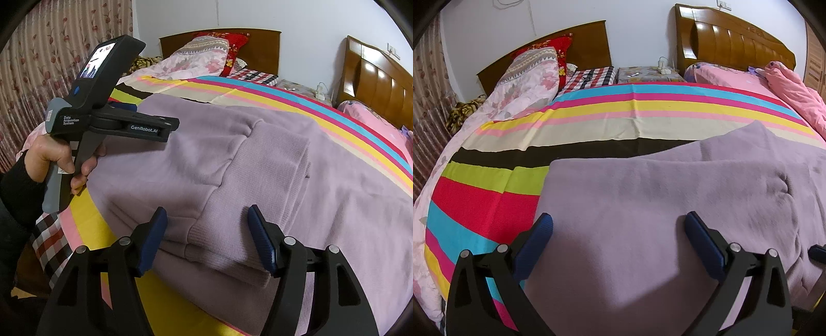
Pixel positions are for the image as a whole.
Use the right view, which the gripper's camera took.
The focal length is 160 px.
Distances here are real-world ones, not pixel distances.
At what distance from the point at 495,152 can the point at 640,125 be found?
10.38 inches

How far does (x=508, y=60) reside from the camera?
3.185ft

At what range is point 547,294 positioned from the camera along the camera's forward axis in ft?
0.248

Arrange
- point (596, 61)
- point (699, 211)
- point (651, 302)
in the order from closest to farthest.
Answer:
1. point (651, 302)
2. point (699, 211)
3. point (596, 61)

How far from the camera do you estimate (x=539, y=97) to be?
2.325 feet

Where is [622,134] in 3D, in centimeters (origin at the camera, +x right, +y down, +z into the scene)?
(0.7, -4.9, 21.6)

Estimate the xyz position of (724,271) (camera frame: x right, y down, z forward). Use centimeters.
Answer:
(5.2, 4.9, 5.2)

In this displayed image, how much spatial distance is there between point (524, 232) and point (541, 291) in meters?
0.047

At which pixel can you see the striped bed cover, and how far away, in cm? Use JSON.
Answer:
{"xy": [490, 201], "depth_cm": 16.0}

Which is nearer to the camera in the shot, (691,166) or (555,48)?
(691,166)

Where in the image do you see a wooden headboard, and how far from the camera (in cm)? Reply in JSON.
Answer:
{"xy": [588, 44], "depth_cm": 101.4}

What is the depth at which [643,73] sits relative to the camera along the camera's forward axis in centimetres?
103.8

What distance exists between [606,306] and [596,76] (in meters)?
1.240

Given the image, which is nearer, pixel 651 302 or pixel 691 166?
pixel 651 302

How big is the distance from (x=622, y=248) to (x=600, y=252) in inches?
0.56

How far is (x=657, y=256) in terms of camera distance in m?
0.088

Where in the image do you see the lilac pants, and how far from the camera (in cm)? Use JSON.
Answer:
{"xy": [658, 196], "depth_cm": 11.0}

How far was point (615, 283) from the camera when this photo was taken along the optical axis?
0.262 feet

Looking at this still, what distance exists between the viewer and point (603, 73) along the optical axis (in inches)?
41.00

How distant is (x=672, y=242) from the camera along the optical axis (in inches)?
3.66
